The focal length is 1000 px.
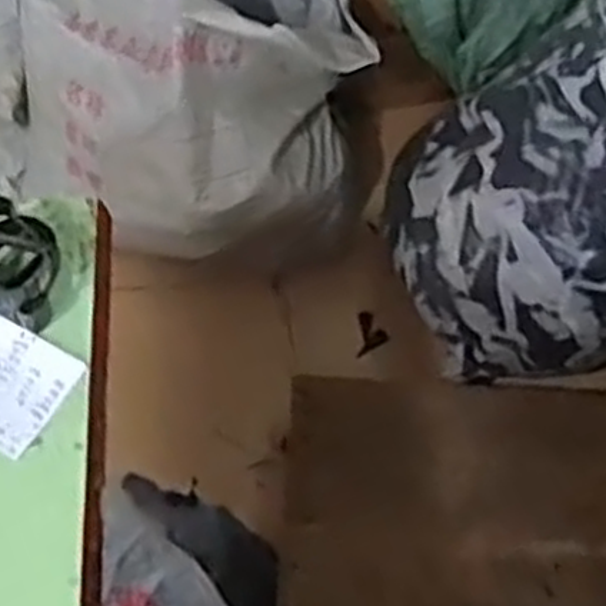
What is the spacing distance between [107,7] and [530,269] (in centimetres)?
78.5

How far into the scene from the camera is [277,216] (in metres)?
1.750

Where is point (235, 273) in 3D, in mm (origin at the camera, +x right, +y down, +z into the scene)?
(-120, -53, 1766)

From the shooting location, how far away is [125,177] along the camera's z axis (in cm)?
160.0

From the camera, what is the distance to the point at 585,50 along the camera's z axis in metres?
1.441

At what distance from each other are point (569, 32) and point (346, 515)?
2.509ft

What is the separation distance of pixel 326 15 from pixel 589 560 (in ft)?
2.949

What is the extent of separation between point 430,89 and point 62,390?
4.141 ft

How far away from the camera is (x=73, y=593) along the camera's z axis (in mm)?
777

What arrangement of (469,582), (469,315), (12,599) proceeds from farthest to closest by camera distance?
(469,315)
(469,582)
(12,599)

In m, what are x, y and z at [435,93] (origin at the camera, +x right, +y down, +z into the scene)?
(0.254, -0.405, 1.938)

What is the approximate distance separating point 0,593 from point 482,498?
0.870m

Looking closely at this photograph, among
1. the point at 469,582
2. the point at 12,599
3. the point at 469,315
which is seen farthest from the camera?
the point at 469,315

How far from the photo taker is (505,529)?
1490 mm

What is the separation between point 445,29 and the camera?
5.356ft

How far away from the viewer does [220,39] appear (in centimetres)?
152.5

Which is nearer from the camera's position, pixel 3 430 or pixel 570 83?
pixel 3 430

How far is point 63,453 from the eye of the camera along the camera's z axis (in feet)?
2.736

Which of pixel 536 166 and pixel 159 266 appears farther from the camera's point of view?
pixel 159 266

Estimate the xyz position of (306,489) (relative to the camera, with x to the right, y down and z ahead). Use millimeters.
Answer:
(0, 249, 1448)

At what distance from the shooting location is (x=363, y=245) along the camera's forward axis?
1824 millimetres

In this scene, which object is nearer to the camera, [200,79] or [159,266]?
[200,79]

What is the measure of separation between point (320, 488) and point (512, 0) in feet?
2.683
